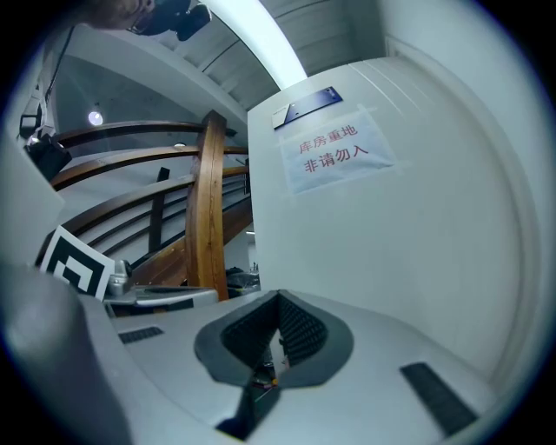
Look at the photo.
distance from camera to the point at (373, 116) - 280 millimeters
nearer the camera, the point at (251, 213) or the point at (364, 151) - the point at (364, 151)
camera depth of the point at (201, 197) - 595 millimeters
the point at (376, 154) camera distance - 276 millimeters
line length the point at (376, 154) to the point at (275, 201) - 319 millimeters
the point at (275, 201) camera range - 410 millimeters
